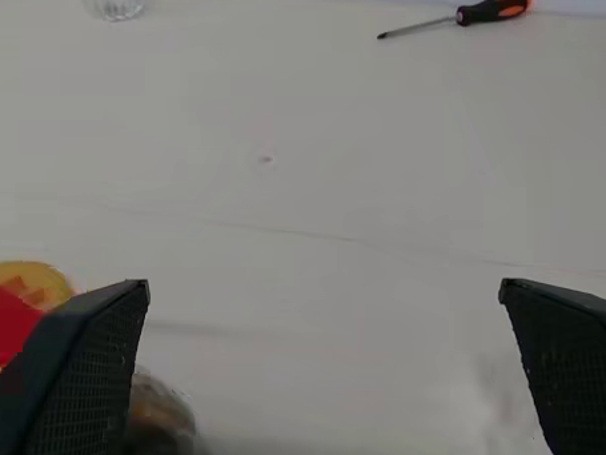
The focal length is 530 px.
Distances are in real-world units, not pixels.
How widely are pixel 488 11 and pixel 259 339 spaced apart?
1.366ft

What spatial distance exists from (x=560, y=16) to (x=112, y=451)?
2.008 feet

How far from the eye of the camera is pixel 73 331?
7.0cm

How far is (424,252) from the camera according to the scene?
332mm

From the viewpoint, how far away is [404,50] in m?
0.50

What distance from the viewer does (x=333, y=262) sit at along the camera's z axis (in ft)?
1.06

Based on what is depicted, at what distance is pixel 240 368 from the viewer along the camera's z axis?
26.8 centimetres

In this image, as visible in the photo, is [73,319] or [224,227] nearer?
[73,319]

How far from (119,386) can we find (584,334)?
7.2 centimetres

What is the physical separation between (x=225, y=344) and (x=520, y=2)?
0.46 meters

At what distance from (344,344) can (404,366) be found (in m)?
0.03

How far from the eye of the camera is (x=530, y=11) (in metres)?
0.56

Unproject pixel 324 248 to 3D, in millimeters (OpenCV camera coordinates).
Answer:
(13, 14, 329)

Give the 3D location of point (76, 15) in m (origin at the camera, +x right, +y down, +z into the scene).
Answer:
(-0.229, -0.214, 0.522)

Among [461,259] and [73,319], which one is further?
[461,259]

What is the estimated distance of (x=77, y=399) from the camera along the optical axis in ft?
0.22

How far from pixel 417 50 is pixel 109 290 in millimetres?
464

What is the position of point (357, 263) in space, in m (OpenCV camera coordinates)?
(0.033, 0.022, 0.323)

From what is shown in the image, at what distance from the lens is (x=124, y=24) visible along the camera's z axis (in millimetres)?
512

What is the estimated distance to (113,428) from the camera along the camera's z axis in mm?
79

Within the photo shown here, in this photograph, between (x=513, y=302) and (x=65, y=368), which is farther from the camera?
(x=513, y=302)

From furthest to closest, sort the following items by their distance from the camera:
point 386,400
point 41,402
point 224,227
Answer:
point 224,227 > point 386,400 > point 41,402

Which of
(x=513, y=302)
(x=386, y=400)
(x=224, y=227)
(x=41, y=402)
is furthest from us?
(x=224, y=227)
